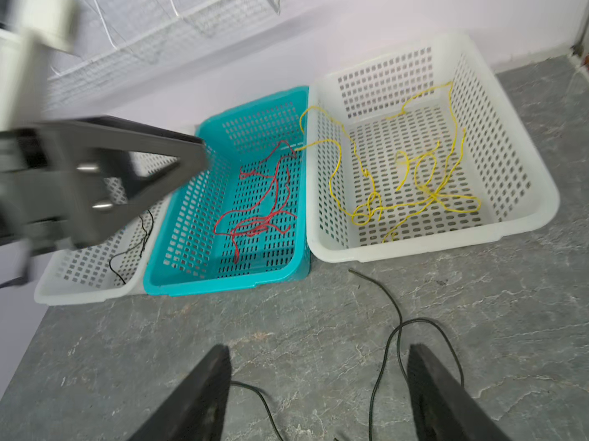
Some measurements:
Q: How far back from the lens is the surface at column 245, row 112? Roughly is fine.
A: 0.56 metres
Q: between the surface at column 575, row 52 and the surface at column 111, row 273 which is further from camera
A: the surface at column 111, row 273
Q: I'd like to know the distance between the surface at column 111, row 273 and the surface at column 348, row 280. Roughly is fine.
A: 0.53 metres
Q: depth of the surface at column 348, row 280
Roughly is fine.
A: 0.41 metres
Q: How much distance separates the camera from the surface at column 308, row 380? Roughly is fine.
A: 0.38 metres
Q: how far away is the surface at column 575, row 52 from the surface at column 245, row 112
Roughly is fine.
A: 0.61 metres
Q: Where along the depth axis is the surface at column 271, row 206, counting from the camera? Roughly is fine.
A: 0.54 metres
